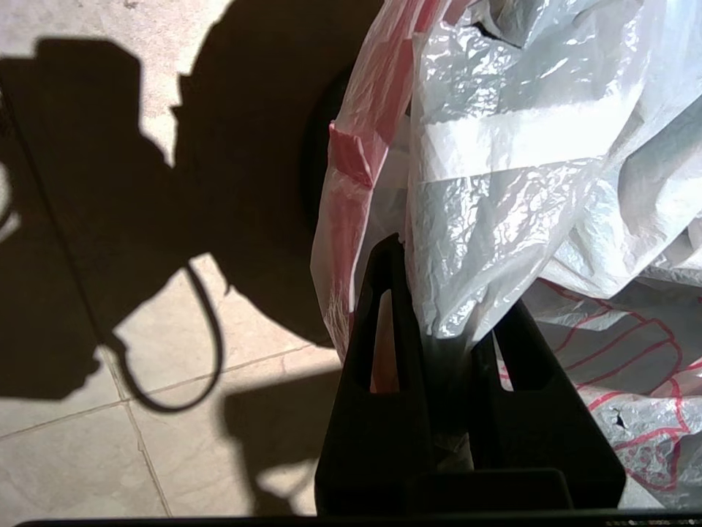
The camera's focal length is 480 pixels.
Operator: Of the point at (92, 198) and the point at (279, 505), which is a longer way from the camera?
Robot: the point at (279, 505)
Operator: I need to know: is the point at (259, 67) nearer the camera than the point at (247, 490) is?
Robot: yes
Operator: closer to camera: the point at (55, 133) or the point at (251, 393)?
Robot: the point at (55, 133)
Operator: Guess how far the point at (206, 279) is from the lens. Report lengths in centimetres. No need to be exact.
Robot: ~36 cm
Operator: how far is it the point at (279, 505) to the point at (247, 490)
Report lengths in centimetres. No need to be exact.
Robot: ~5 cm
